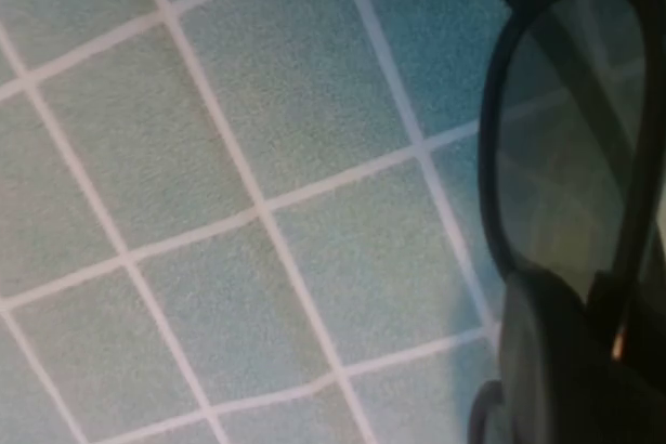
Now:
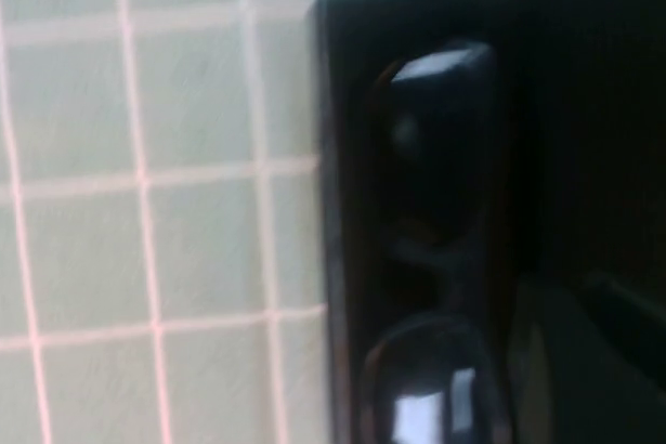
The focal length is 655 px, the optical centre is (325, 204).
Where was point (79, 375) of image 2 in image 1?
out of view
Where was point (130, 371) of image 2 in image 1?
out of view
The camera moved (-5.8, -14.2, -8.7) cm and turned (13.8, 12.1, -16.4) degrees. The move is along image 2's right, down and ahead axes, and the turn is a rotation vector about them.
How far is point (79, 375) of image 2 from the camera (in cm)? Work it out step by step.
Same point in image 1: out of view, so can't triangulate
Estimated depth: about 22.0 cm
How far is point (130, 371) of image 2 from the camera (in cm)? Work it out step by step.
Same point in image 1: out of view, so can't triangulate
Estimated depth: about 22.0 cm
